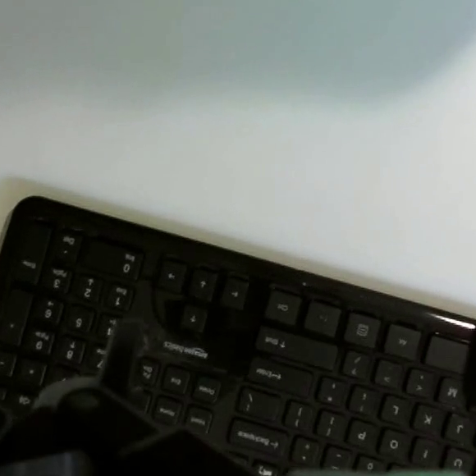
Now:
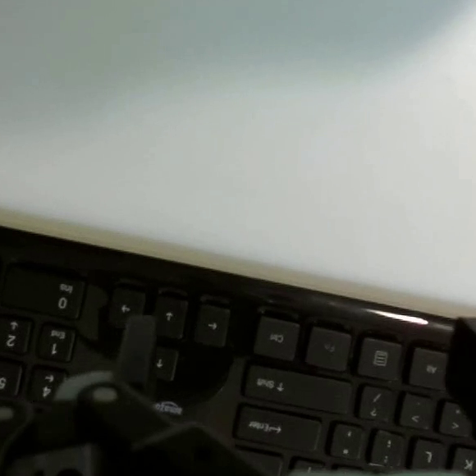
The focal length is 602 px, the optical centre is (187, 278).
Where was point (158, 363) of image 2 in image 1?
[192, 319]
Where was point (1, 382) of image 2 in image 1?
[78, 322]
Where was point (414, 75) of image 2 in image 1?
[407, 115]
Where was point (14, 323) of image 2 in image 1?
[91, 280]
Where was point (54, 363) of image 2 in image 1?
[116, 312]
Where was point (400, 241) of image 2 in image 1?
[388, 243]
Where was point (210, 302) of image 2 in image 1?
[235, 277]
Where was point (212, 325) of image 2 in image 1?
[235, 293]
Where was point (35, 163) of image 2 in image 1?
[115, 166]
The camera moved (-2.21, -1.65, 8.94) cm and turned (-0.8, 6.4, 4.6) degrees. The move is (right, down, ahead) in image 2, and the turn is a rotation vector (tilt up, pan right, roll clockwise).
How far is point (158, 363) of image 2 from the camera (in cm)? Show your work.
In image 1: (192, 319)
Lens distortion: small
Without the rotation = (192, 319) rotated by (0.8, -6.4, -4.6) degrees = (128, 313)
Shift in y = 313 - 363 = -50 px
Pixels from centre = 313 - 278 = 35 px
Depth = (focal length * move down - pixels from centre * move ahead) / shift = (602 * (-1.65) - 35 * 8.94) / (-50) = (-993.3 - 312.9) / (-50) = -1306.2 / (-50) = 26.1 cm
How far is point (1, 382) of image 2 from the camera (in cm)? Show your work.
In image 1: (78, 322)
Lens distortion: small
Without the rotation = (78, 322) rotated by (0.8, -6.4, -4.6) degrees = (11, 326)
Shift in y = 326 - 382 = -56 px
Pixels from centre = 326 - 278 = 48 px
Depth = (focal length * move down - pixels from centre * move ahead) / shift = (602 * (-1.65) - 48 * 8.94) / (-56) = (-993.3 - 429.12) / (-56) = -1422.42 / (-56) = 25.4 cm
